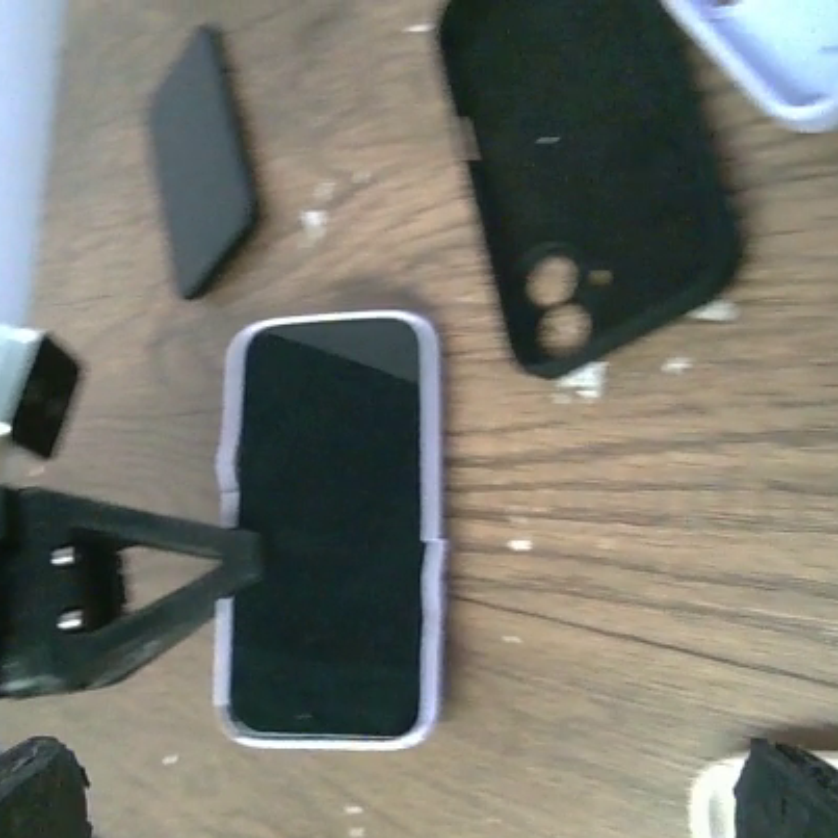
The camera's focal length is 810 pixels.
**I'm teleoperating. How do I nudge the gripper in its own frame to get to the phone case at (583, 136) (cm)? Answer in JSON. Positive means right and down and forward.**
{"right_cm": 5.3, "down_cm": -6.7, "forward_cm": 20.4}

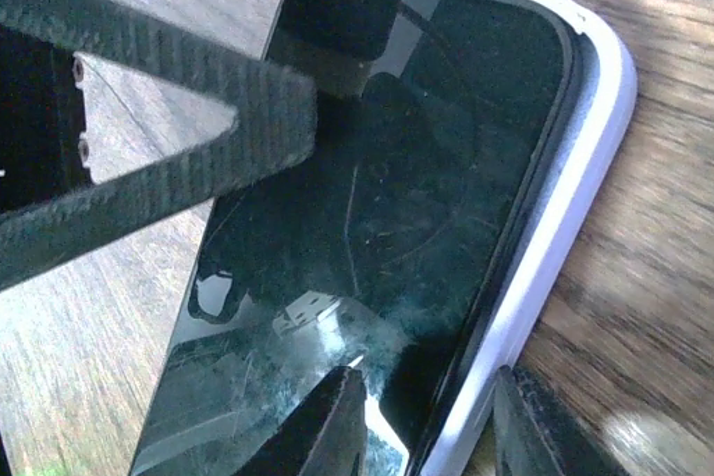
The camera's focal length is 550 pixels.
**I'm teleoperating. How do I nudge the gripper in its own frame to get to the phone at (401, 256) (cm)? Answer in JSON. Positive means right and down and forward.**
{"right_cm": -0.6, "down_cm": -1.8, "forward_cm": 2.0}

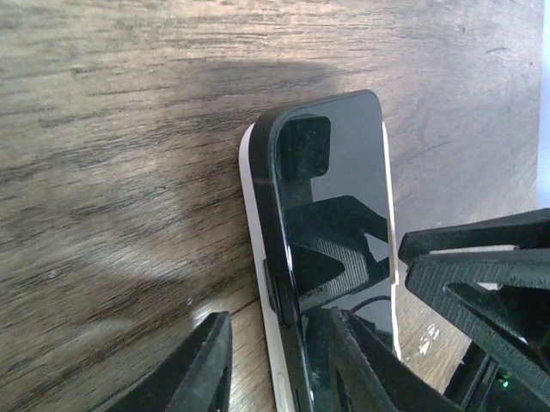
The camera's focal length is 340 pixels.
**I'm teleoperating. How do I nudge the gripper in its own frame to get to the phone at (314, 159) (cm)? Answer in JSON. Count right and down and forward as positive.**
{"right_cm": 1.0, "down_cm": -4.2, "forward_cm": 2.9}

